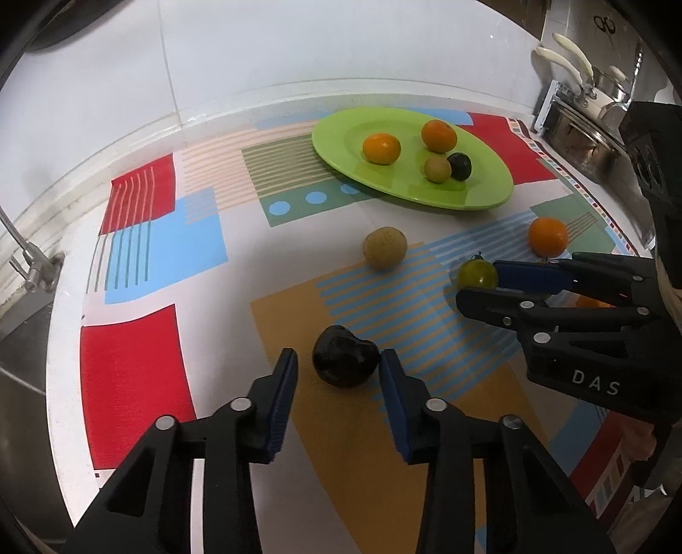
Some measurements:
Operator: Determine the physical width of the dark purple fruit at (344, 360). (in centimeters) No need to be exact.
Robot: 3
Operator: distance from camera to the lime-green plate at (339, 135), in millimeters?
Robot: 244
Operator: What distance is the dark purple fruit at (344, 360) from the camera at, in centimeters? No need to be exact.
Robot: 11
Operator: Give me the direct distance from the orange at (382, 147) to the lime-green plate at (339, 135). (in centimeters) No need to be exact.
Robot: 6
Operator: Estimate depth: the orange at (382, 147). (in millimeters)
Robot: 208
